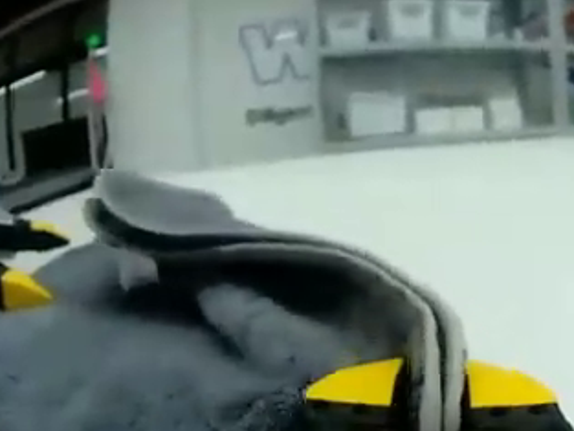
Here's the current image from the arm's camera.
- For this image, determine the depth of point <358, 127>. [meters]
- 2.38 m.
- What's the as-the-crow-flies distance from point <409, 129> to point <305, 52>? [meters]
- 0.97 m.
- So how far away from us is point <351, 395> in this picture? [meters]
- 0.09 m.
